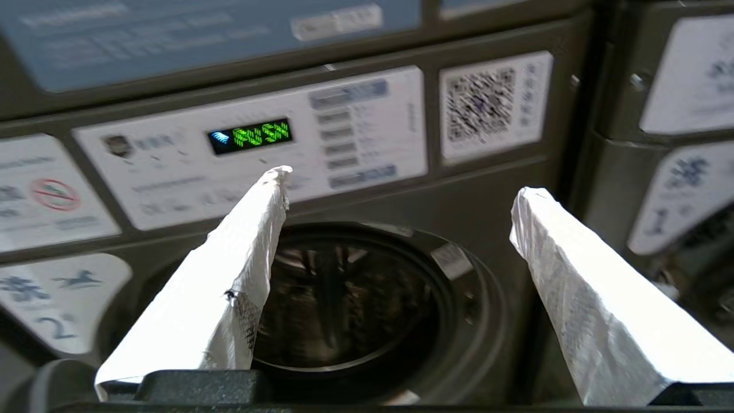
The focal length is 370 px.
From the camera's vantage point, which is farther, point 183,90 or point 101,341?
point 101,341

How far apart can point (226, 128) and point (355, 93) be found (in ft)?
0.383

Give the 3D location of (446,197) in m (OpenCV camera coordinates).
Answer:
(0.089, -0.014, 0.409)

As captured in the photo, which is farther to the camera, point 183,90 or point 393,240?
point 393,240

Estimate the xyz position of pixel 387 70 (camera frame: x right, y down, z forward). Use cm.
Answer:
(1.8, -11.7, 31.2)

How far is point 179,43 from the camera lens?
0.279 metres

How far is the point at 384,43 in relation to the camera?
0.298 metres

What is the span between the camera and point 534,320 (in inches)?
25.73

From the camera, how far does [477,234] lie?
0.453m

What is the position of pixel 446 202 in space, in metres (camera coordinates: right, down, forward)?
(0.089, -0.008, 0.413)

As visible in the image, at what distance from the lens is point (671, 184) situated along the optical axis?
41.3 centimetres

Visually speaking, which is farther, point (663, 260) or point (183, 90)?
point (663, 260)

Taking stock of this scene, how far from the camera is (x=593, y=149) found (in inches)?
16.47

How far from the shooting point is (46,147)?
313 mm

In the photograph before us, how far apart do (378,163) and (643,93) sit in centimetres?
26.4

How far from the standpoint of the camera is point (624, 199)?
0.435 meters

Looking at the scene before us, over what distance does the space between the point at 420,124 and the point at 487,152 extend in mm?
84

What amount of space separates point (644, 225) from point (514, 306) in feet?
0.704

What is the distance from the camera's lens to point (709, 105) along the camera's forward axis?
1.156 feet

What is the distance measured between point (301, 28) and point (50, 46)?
183 millimetres

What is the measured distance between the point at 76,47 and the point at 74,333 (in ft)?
1.172
